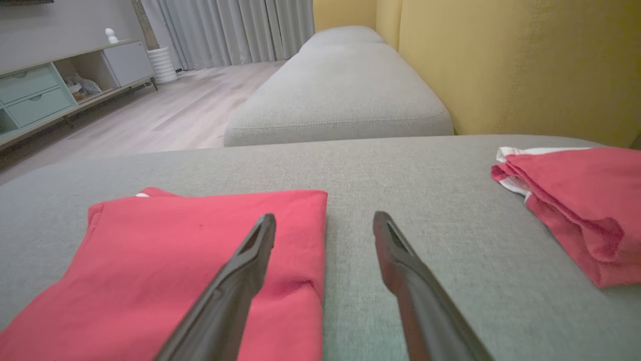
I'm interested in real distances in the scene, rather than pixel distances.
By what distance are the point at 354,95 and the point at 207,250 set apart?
54.1 cm

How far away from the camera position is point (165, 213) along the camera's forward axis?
20.0cm

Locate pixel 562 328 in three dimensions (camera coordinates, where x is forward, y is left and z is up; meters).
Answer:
(0.142, -0.147, -0.078)

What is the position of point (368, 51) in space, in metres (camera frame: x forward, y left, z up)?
(1.029, -0.201, 0.624)

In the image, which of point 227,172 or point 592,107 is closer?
point 227,172

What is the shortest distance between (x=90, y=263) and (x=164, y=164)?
233mm

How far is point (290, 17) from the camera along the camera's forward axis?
301.5 centimetres

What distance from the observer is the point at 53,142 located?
5.481 ft

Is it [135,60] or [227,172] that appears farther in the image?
[135,60]

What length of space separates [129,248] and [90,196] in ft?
0.708

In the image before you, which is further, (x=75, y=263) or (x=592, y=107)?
(x=592, y=107)

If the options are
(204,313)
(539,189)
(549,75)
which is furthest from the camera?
(549,75)

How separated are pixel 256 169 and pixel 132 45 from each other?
2982mm

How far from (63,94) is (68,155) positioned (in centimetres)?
61.7

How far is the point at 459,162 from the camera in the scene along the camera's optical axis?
291 millimetres

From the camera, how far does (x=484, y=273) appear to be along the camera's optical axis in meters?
0.174

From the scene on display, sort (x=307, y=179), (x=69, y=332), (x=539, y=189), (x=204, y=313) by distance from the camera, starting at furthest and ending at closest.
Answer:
(x=307, y=179)
(x=539, y=189)
(x=69, y=332)
(x=204, y=313)

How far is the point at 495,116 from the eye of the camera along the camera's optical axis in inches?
18.66

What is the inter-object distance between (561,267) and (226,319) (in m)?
0.226

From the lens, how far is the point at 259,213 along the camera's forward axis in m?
0.193

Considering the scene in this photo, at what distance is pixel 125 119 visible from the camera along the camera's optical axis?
1917mm

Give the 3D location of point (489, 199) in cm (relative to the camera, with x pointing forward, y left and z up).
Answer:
(23.2, -16.0, 0.0)

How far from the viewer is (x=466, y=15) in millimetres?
540
